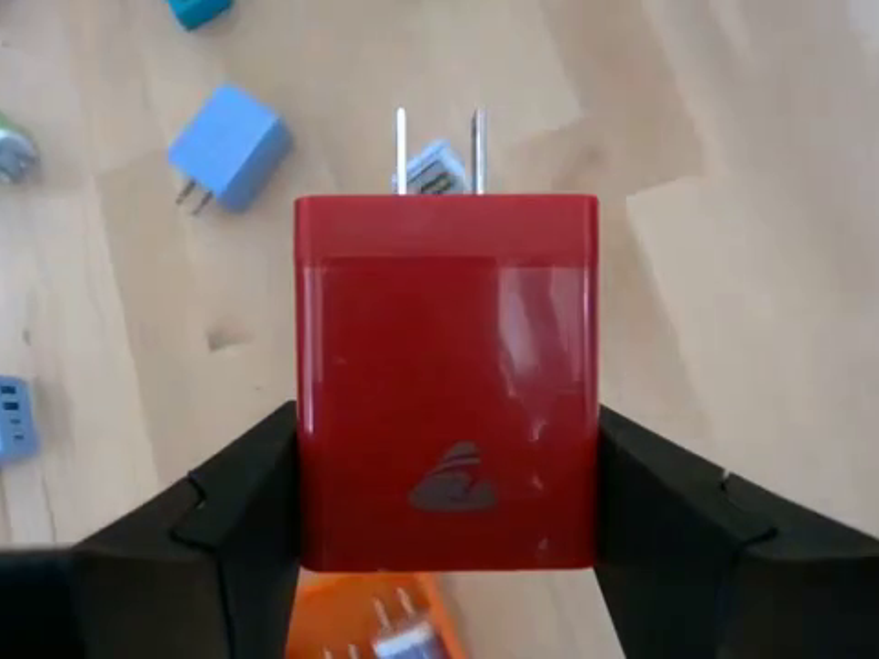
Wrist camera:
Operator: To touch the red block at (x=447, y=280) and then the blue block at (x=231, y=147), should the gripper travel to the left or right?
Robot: left
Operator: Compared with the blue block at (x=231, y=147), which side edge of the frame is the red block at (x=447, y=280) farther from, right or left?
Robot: left
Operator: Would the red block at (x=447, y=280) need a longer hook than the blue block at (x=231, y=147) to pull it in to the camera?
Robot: no
